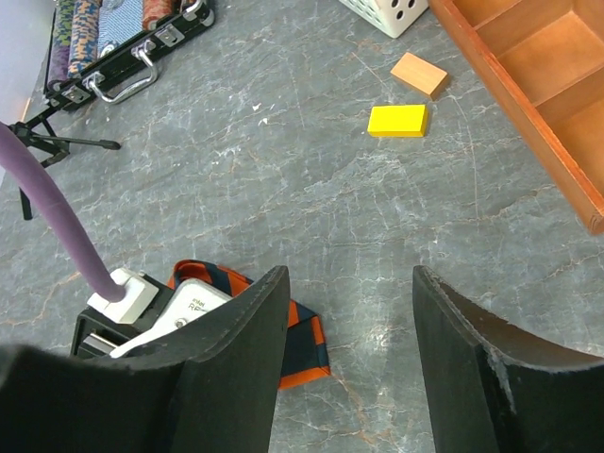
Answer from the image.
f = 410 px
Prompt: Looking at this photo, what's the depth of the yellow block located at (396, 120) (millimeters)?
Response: It's 357 mm away.

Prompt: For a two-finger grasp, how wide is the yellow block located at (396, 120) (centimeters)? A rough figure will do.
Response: Looks like 3 cm.

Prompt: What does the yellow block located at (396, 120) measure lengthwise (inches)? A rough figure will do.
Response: It comes to about 2 in.

